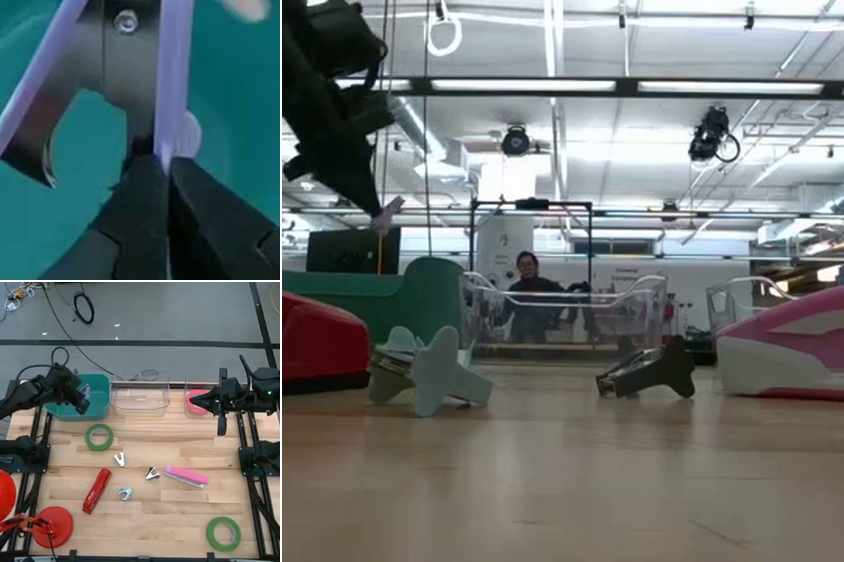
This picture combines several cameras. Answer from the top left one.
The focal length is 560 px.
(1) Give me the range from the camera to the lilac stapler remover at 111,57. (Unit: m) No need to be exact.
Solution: About 0.10m.
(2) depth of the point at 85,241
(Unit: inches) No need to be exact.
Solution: Looks like 3in.
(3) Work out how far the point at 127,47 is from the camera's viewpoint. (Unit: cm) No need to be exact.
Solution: Close to 10cm.
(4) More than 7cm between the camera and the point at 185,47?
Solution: yep
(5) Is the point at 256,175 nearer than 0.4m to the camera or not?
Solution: yep
